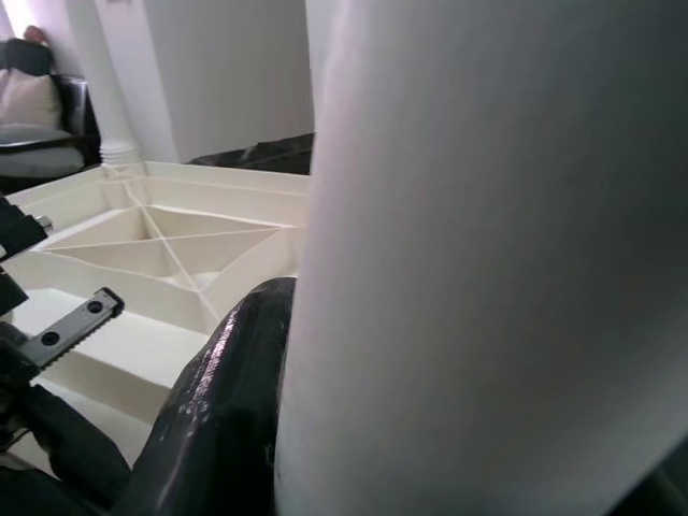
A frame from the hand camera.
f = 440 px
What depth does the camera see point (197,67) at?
81.0 cm
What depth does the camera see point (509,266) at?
5.0 cm
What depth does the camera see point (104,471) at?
15.7 cm
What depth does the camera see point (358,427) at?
6.2 cm
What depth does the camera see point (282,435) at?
6.3 cm
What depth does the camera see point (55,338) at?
17.8 cm
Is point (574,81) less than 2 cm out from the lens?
no
